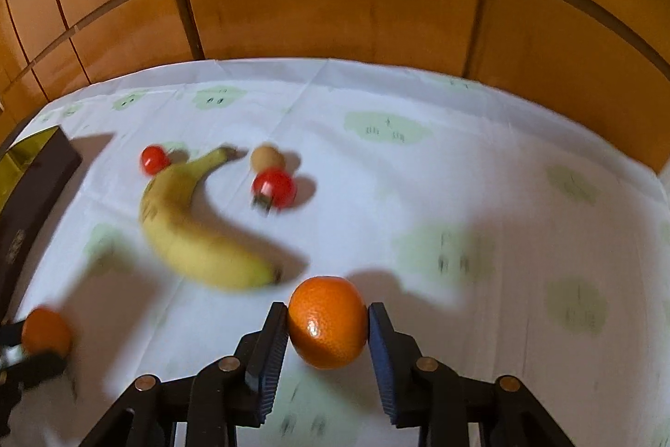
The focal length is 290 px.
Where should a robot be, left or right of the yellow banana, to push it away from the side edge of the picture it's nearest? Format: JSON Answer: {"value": "left"}
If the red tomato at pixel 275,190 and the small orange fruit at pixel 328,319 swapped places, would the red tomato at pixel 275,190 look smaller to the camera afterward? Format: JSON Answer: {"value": "no"}
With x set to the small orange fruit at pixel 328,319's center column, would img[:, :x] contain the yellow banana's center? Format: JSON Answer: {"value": "yes"}
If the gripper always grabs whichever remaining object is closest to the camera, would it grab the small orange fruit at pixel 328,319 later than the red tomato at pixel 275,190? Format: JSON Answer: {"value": "no"}
